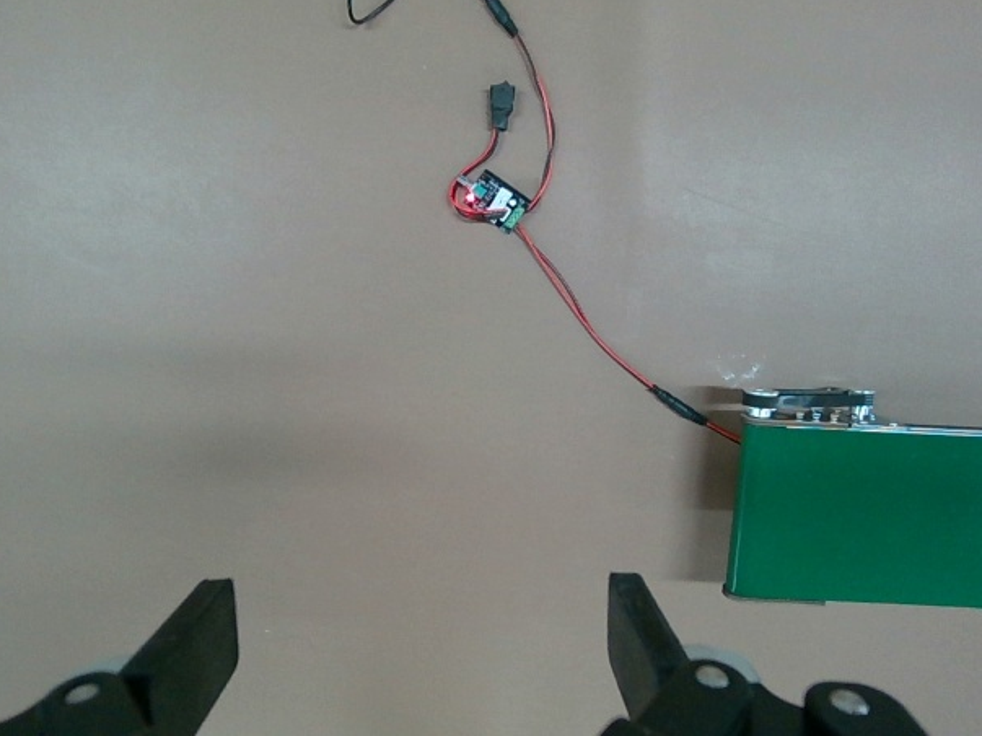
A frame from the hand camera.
The separation between the fingertips and the small circuit board at column 505, row 205 measures 42.7 cm.
